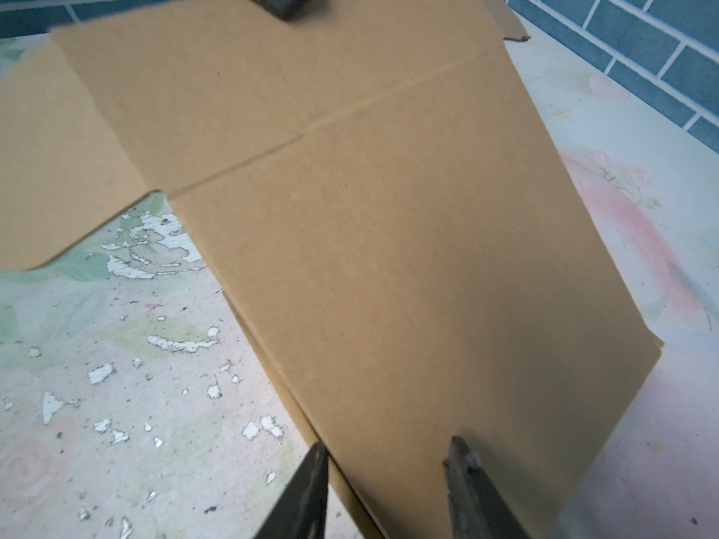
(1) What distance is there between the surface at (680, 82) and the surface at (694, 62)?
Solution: 2.0 cm
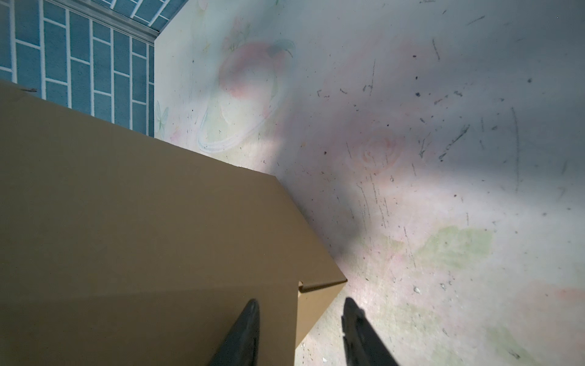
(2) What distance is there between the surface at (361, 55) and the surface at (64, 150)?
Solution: 23.1 cm
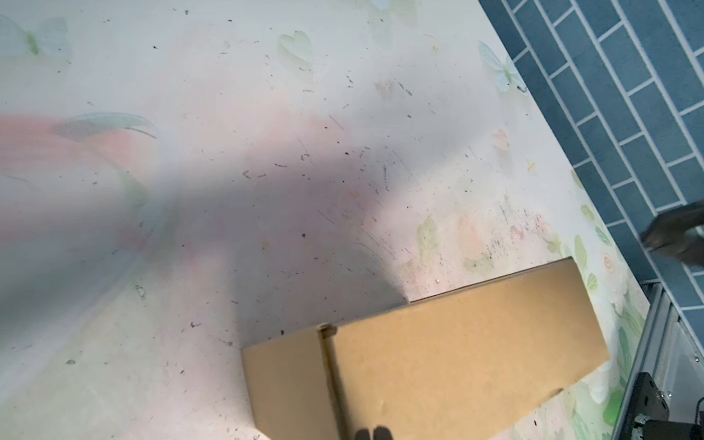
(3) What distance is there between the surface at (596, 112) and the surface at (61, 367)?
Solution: 72.4 cm
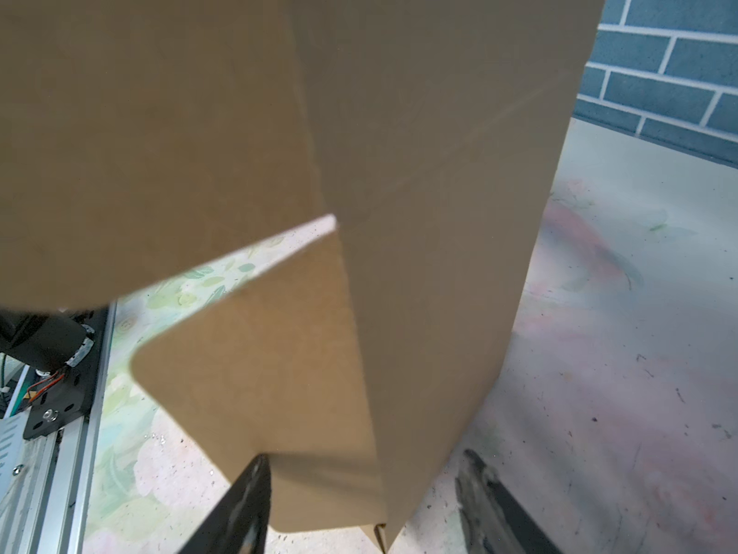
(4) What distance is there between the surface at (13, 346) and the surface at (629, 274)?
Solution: 64.4 cm
